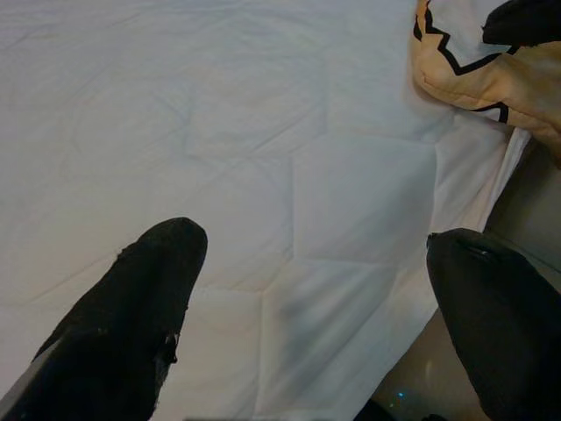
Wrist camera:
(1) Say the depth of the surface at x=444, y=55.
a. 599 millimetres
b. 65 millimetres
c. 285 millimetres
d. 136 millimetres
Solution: c.
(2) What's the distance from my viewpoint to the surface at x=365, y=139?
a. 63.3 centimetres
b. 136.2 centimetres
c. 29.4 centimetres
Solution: c.
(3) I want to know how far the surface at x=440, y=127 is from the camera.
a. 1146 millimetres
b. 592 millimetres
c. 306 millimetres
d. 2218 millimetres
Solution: c.
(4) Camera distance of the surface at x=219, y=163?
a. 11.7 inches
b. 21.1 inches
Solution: a.
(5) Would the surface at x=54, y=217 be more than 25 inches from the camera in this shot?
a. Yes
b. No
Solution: b.
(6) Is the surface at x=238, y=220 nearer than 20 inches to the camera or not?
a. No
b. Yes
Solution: b.
